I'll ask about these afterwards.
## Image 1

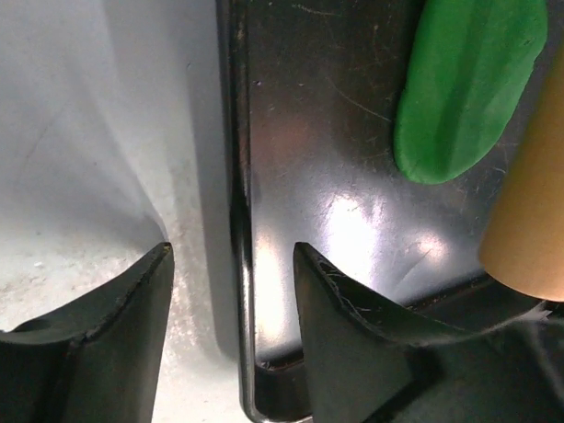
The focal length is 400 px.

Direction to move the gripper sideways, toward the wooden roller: right.
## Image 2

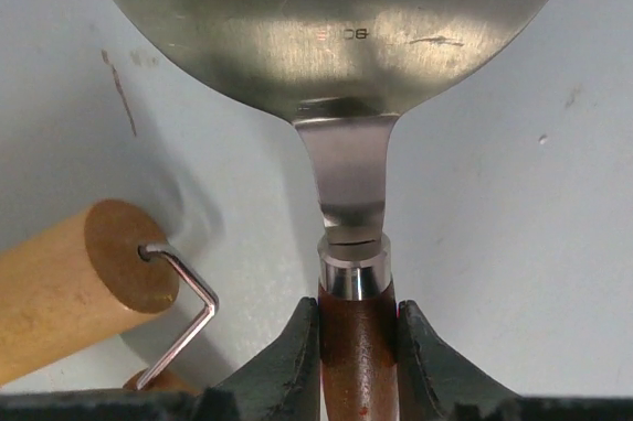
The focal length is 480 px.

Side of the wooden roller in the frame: left.
